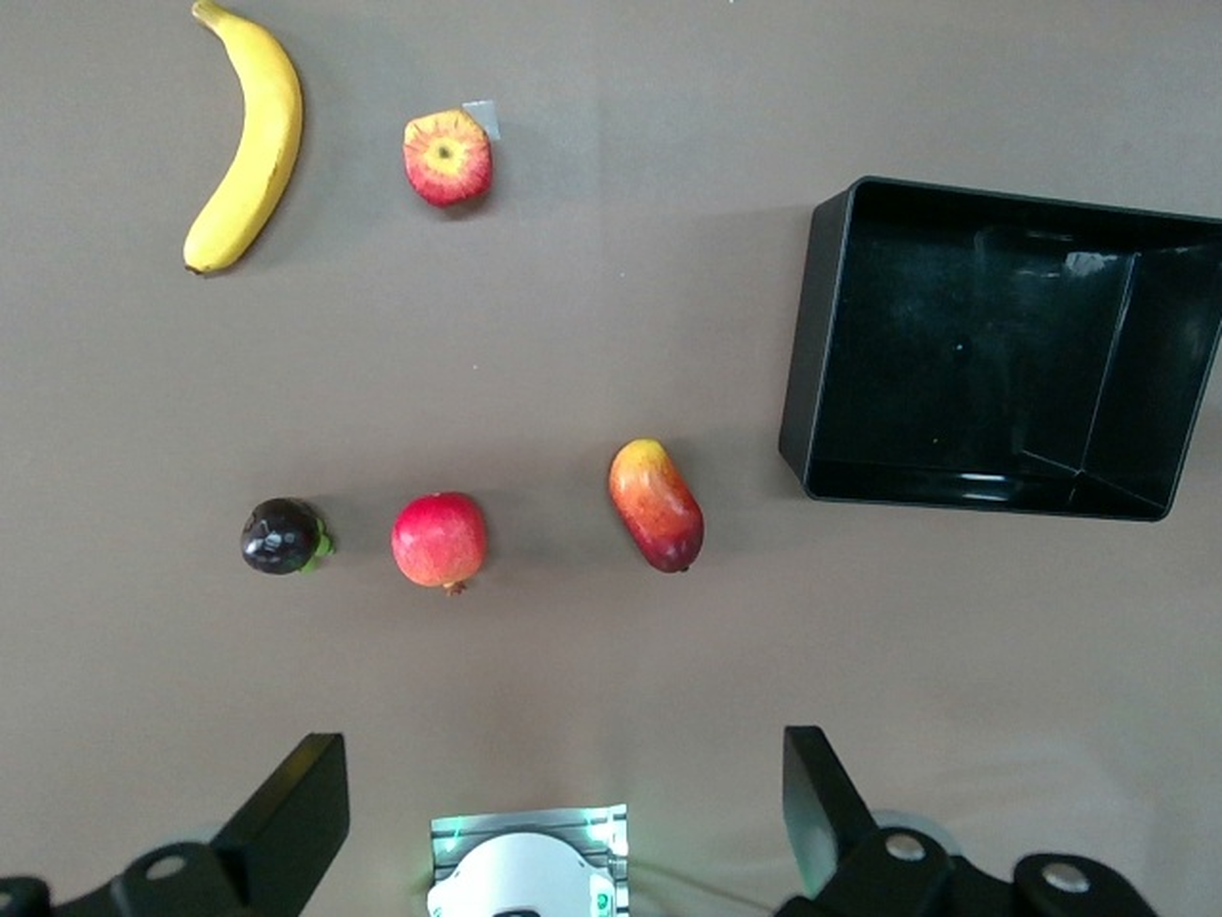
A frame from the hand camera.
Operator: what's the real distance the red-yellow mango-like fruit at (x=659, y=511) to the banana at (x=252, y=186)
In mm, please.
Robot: Looks like 398 mm.
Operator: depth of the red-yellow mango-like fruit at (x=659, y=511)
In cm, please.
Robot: Approximately 61.9 cm.
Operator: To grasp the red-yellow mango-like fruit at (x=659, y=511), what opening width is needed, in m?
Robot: About 0.060 m, judging by the image.
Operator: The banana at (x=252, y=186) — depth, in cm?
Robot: Its depth is about 54.2 cm.
